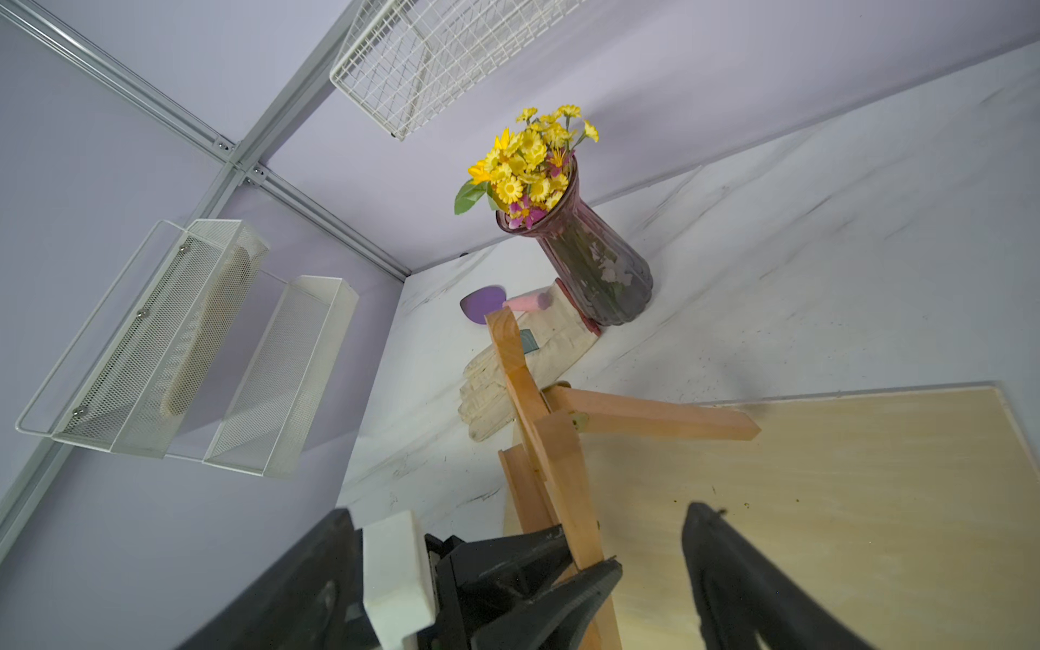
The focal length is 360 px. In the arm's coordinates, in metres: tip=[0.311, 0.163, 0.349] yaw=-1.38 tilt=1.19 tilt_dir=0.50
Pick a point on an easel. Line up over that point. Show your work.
Easel: at (557, 462)
Spot straight below the gripper: (750, 576)
Gap right in the image ≈ -0.013 m
Gap up in the image ≈ 0.026 m
Image right, in the arm's axes = (cos(yaw), sin(yaw)) = (cos(-1.38), sin(-1.38)) = (0.190, -0.982)
Image up, in the arm's axes = (-sin(yaw), cos(yaw)) = (0.982, 0.190)
Move = gap right × image right + gap up × image up = -0.013 × (0.190, -0.982) + 0.026 × (0.982, 0.190) = (0.023, 0.018) m
New position = tip + move = (0.311, 0.163) + (0.023, 0.018) = (0.334, 0.181) m
Distance to move = √(0.023² + 0.018²) = 0.029 m
Lined up before moving (within 0.02 m)? 0.029 ≥ 0.02, so no
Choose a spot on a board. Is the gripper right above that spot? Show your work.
Board: at (843, 506)
Spot straight below the gripper: (750, 576)
Gap right in the image ≈ 0.082 m
Gap up in the image ≈ 0.042 m
Image right, in the arm's axes = (cos(yaw), sin(yaw)) = (cos(-1.38), sin(-1.38)) = (0.190, -0.982)
Image up, in the arm's axes = (-sin(yaw), cos(yaw)) = (0.982, 0.190)
Move = gap right × image right + gap up × image up = 0.082 × (0.190, -0.982) + 0.042 × (0.982, 0.190) = (0.057, -0.073) m
New position = tip + move = (0.311, 0.163) + (0.057, -0.073) = (0.368, 0.090) m
Distance to move = √(0.057² + (-0.073)²) = 0.093 m
Lined up (within 0.02 m)? 0.093 ≥ 0.02, so no
